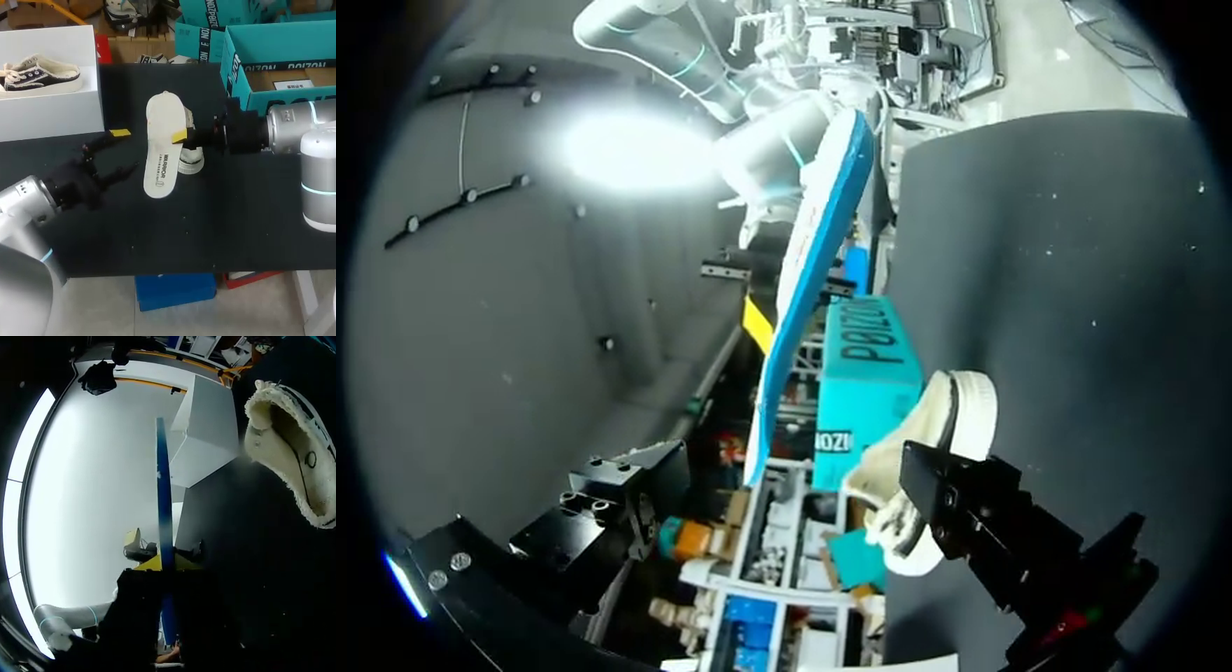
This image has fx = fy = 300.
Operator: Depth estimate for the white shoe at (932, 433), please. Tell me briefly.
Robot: Approximately 0.24 m.
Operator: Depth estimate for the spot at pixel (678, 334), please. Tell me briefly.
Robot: Approximately 4.21 m.
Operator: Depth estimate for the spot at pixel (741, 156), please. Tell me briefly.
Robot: Approximately 0.29 m.
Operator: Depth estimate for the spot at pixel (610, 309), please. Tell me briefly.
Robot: Approximately 2.78 m.
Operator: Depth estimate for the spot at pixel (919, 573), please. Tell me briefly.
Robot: Approximately 0.25 m.
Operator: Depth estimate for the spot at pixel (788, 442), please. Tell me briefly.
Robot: Approximately 2.77 m.
